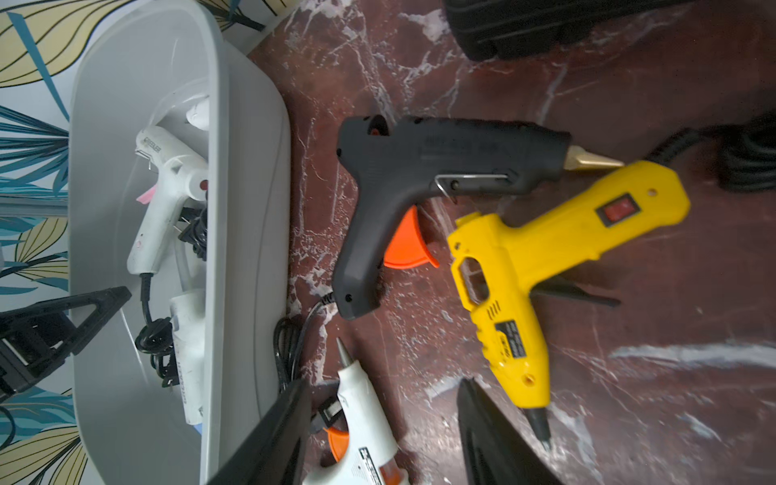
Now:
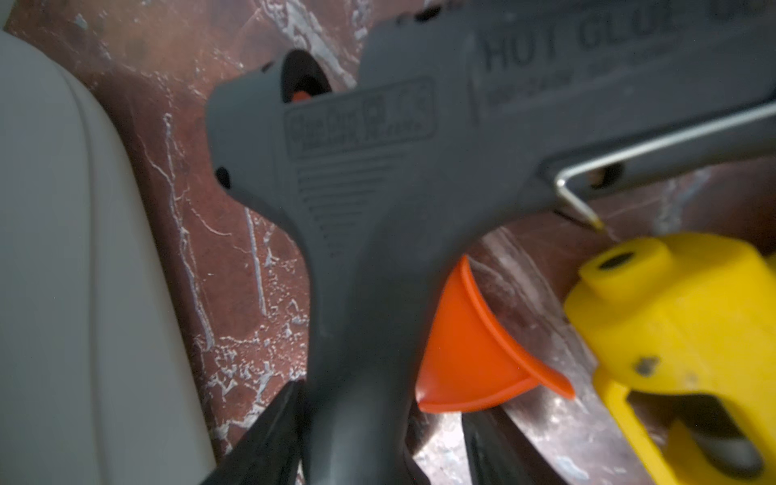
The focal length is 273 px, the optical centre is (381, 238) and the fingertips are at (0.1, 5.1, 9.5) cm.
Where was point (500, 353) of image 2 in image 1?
[422, 246]
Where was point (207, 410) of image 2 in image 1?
[289, 267]
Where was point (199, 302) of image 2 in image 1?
[301, 211]
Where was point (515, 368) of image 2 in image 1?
[421, 253]
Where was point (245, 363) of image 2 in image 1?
[315, 245]
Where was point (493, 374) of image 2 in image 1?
[414, 254]
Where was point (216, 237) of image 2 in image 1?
[320, 180]
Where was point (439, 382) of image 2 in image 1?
[394, 254]
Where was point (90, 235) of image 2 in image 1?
[276, 164]
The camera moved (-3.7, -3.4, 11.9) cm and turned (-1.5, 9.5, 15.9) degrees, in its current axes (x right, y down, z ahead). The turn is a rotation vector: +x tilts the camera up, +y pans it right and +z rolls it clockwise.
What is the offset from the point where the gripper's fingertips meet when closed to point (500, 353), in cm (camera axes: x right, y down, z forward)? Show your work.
Same point in image 1: (422, 246)
Lens distortion: small
Without the rotation = (422, 246) rotated by (1.5, -9.5, -15.9) degrees = (377, 234)
Parallax in x = 377 - 500 = -123 px
Pixels from centre = 377 - 381 = -4 px
Depth = (focal length × move right - pixels from centre × move ahead) / parallax = (273 × (-3.7) - (-4) × 11.9) / (-123) = (-1010.1 - (-47.6)) / (-123) = -962.5 / (-123) = 7.8 cm
Right of the camera ≈ 3.4 cm
Down from the camera ≈ 3.1 cm
Offset = (right, down, depth) - fingertips = (3.4, 3.1, 7.8) - (0.1, 5.1, 9.5) = (3.3, -2.0, -1.7) cm
Is that point where the fingertips would close? no
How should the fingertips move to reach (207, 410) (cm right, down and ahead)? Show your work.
Same point in image 1: (289, 267)
Lens distortion: small
Without the rotation = (289, 267) rotated by (1.5, -9.5, -15.9) degrees = (248, 294)
Parallax in y = 294 - 410 = -116 px
Pixels from centre = 294 - 238 = 56 px
Depth = (focal length × move down - pixels from centre × move ahead) / parallax = (273 × (-3.4) - 56 × 11.9) / (-116) = (-928.2 - 666.4) / (-116) = -1594.6 / (-116) = 13.7 cm
Right of the camera ≈ -8.7 cm
Down from the camera ≈ 8.0 cm
Offset = (right, down, depth) - fingertips = (-8.7, 8.0, 13.7) - (0.1, 5.1, 9.5) = (-8.8, 2.9, 4.2) cm
Is that point where the fingertips would close? no
